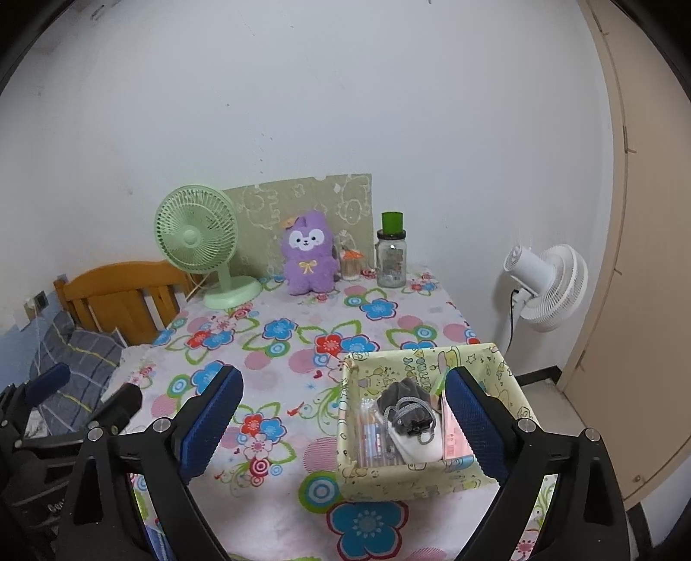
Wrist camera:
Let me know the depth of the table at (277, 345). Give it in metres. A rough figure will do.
About 0.49 m.

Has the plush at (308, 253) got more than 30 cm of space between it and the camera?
yes

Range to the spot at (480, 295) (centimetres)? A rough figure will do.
Roughly 85 cm from the viewpoint.

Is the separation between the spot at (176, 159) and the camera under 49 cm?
no

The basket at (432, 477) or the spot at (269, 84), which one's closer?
Closer: the basket at (432, 477)

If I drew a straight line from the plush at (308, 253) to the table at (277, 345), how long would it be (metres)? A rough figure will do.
About 0.26 m.

